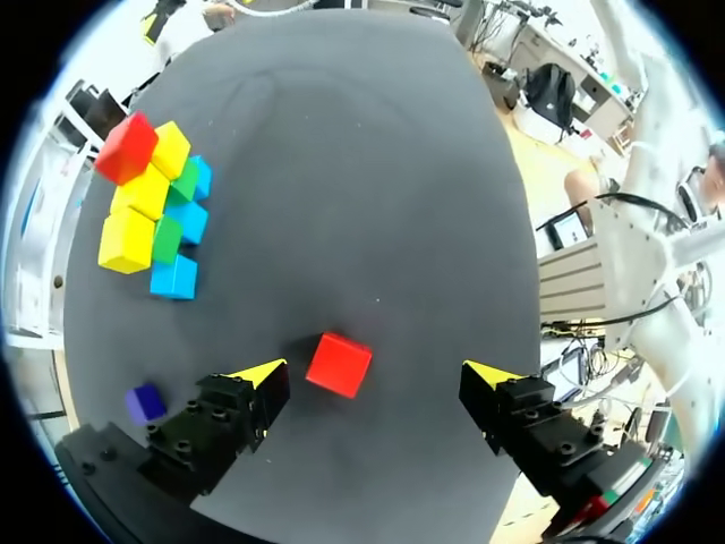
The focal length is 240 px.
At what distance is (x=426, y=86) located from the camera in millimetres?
220

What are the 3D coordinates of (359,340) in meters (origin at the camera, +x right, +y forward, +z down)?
(-0.010, 0.162, 0.044)

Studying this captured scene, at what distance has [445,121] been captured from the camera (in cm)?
20.9

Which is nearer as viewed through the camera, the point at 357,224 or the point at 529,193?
the point at 357,224

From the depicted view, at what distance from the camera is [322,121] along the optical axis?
19.5cm

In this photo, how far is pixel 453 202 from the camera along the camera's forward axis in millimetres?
189

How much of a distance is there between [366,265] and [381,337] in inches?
2.05

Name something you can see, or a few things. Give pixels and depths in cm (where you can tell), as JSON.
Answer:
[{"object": "loose red cube", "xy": [339, 365], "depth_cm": 13.0}, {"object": "purple cube", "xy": [144, 401]}]

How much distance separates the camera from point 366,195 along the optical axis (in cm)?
18.3

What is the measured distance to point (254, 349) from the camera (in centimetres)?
15.4

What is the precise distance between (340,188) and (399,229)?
0.058 metres

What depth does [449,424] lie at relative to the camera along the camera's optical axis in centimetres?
15.5

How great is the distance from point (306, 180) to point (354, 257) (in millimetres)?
78

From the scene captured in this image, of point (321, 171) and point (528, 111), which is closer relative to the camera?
point (321, 171)

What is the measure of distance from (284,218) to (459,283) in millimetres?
145

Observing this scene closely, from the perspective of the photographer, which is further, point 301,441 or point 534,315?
point 534,315

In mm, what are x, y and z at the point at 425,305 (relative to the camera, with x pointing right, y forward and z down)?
(38, 171, 21)

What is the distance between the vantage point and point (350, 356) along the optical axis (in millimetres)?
132
